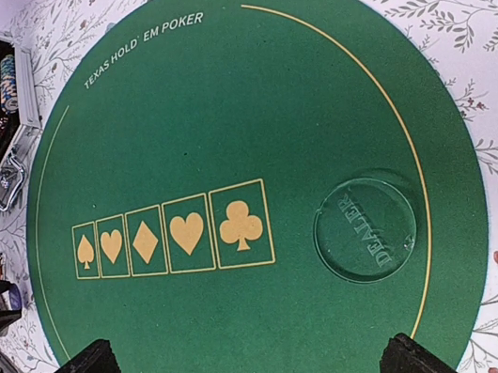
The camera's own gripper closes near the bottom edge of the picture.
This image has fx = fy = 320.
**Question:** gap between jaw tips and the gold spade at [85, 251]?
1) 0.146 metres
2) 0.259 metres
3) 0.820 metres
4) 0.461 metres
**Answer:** 2) 0.259 metres

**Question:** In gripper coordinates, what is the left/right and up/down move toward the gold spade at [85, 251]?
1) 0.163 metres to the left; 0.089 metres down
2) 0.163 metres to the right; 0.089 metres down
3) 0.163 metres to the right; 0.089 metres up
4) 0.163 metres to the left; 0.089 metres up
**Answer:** 1) 0.163 metres to the left; 0.089 metres down

